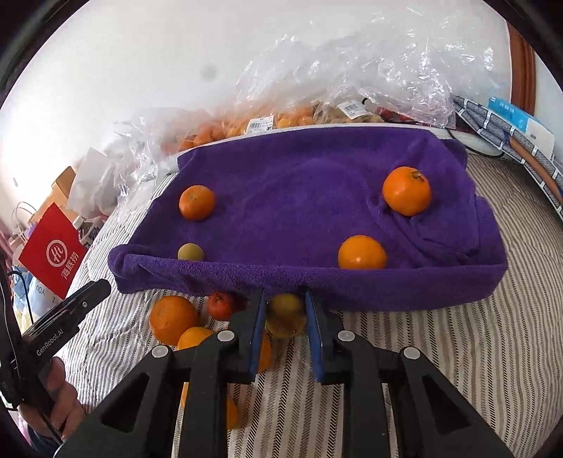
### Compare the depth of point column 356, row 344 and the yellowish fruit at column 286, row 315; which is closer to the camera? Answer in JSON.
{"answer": "point column 356, row 344"}

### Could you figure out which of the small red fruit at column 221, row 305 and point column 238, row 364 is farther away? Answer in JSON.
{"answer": "small red fruit at column 221, row 305"}

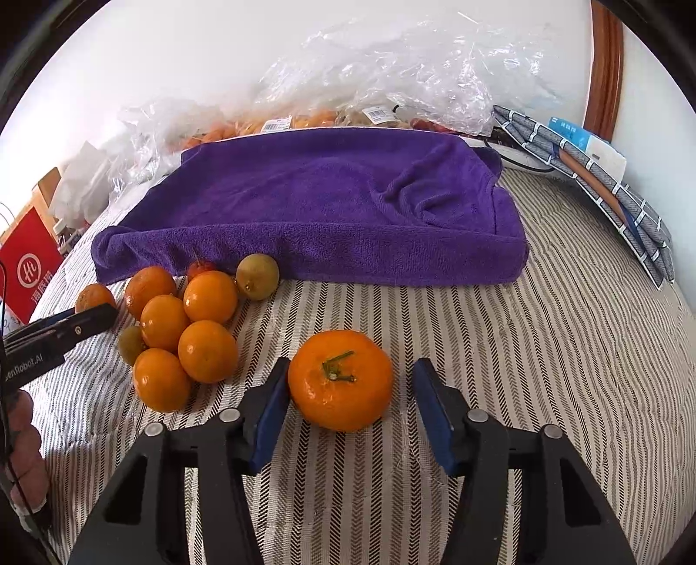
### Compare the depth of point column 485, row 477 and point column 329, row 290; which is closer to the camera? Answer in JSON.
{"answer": "point column 485, row 477"}

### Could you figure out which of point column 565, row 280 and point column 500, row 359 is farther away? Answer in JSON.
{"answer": "point column 565, row 280"}

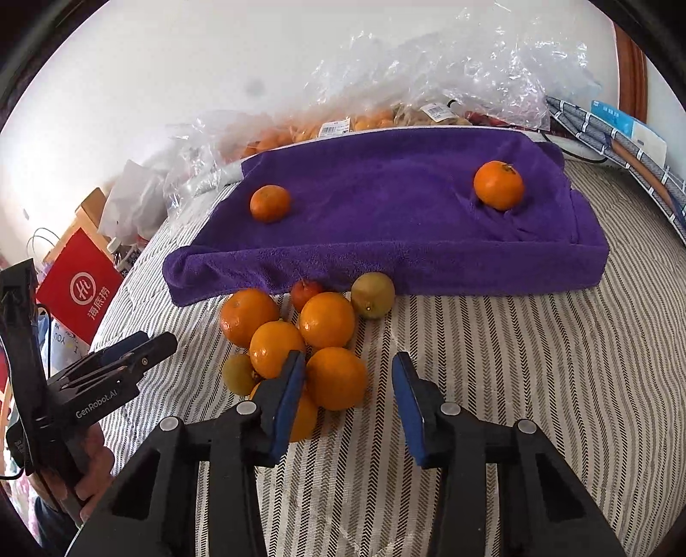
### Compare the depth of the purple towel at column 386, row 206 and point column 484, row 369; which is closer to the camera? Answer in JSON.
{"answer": "point column 484, row 369"}

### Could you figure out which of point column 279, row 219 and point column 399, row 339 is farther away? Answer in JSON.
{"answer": "point column 279, row 219"}

